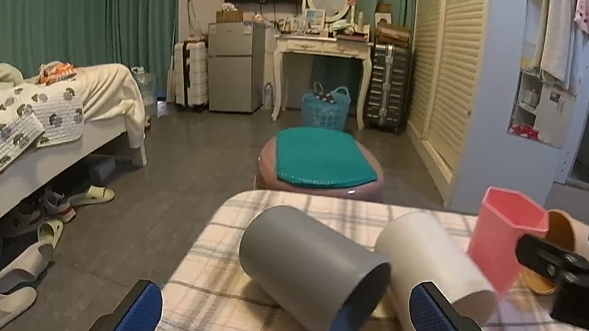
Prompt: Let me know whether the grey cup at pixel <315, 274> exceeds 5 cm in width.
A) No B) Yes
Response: B

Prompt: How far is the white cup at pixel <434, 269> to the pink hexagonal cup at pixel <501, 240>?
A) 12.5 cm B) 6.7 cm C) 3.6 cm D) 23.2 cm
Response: B

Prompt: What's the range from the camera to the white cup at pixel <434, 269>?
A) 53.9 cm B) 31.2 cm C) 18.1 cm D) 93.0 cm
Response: C

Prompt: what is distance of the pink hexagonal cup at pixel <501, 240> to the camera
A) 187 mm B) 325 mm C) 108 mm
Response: A

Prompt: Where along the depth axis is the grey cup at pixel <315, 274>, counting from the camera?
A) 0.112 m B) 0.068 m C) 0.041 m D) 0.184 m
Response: D

